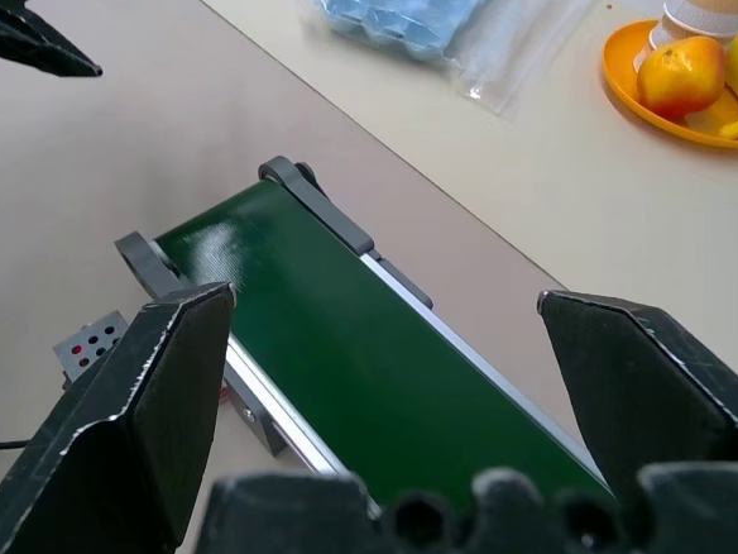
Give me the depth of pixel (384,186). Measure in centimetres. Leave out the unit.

39.6

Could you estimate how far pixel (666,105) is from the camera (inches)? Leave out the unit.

17.5

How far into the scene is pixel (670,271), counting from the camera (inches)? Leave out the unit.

14.5

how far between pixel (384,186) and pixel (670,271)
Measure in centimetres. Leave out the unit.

21.9

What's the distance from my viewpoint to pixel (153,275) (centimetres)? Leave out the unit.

24.8

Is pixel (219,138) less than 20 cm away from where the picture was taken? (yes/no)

no

